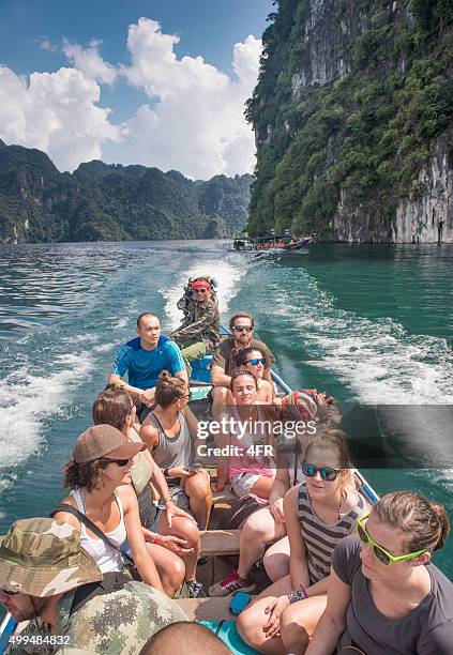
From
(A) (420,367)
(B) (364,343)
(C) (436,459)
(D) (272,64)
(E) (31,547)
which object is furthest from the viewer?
(D) (272,64)

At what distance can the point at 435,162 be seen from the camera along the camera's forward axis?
2905cm

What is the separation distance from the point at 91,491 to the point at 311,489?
1.04m

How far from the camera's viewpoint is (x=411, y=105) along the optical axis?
30203mm

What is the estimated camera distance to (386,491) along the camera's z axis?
15.1 feet

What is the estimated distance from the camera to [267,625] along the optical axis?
2186 millimetres

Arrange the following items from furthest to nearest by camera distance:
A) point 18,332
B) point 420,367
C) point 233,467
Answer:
1. point 18,332
2. point 420,367
3. point 233,467

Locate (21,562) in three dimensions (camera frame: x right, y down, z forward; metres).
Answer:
(-0.66, 0.76, 1.45)

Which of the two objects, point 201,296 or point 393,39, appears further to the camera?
point 393,39

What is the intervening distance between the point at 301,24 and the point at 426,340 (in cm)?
6276

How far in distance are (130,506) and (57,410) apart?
493 cm

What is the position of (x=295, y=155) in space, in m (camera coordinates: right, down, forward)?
(7.23, -18.13, 47.69)

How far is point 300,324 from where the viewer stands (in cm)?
1169

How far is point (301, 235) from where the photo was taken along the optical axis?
143 feet

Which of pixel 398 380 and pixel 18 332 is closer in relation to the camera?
pixel 398 380

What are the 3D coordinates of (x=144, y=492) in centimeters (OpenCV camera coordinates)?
(-53, 106, 289)

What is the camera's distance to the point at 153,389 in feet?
14.3

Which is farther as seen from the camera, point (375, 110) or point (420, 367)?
point (375, 110)

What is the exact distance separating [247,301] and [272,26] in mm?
67252

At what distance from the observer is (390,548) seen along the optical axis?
1.55 metres

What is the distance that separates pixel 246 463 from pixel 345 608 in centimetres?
156

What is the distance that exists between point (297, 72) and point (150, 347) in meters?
62.3

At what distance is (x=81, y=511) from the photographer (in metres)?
2.04
